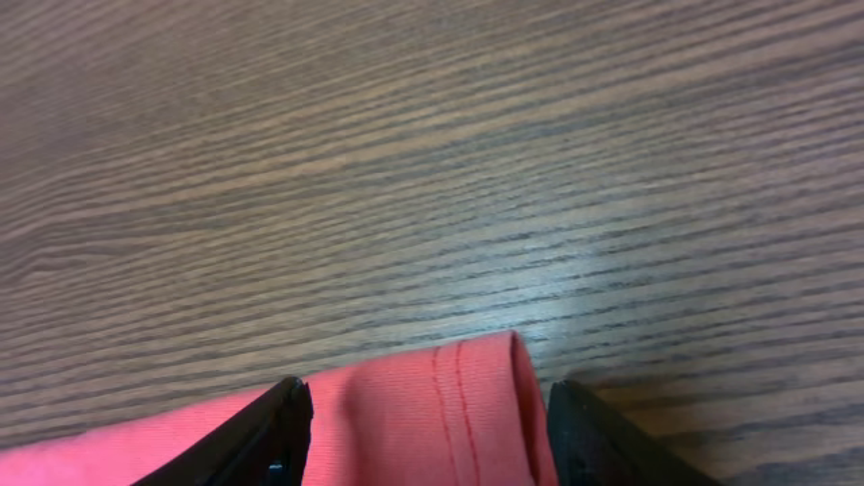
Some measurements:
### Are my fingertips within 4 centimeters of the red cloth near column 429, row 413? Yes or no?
Yes

